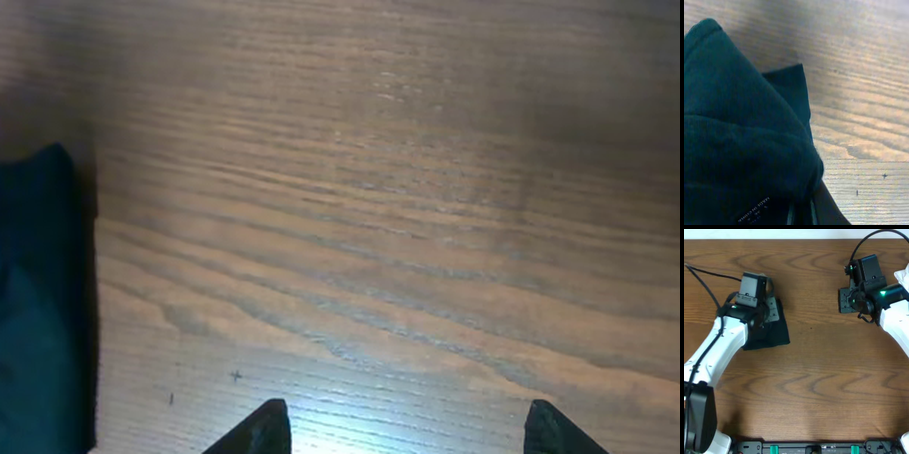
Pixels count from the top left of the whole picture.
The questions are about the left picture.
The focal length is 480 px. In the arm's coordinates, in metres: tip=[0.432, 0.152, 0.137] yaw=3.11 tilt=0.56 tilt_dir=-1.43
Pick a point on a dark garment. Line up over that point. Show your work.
Dark garment: pixel (6, 348)
Going straight down, the gripper lands at: (440, 369)
Gap right in the picture: about -0.232 m
Gap up in the picture: about 0.008 m
Picture right, in the arm's axes = (cos(yaw), sin(yaw)) = (cos(3.11), sin(3.11)) = (-1.000, 0.032)
Picture up, in the arm's axes = (-sin(yaw), cos(yaw)) = (-0.032, -1.000)
Move = gap right * picture right + gap up * picture up = -0.232 * (-1.000, 0.032) + 0.008 * (-0.032, -1.000) = (0.232, -0.015) m
Target = tip + move = (0.432, 0.152) + (0.232, -0.015) = (0.664, 0.137) m
Distance to move = sqrt(0.232^2 + (-0.015)^2) = 0.232 m
Lined up before the move (within 0.02 m)? 0.232 >= 0.02, so no
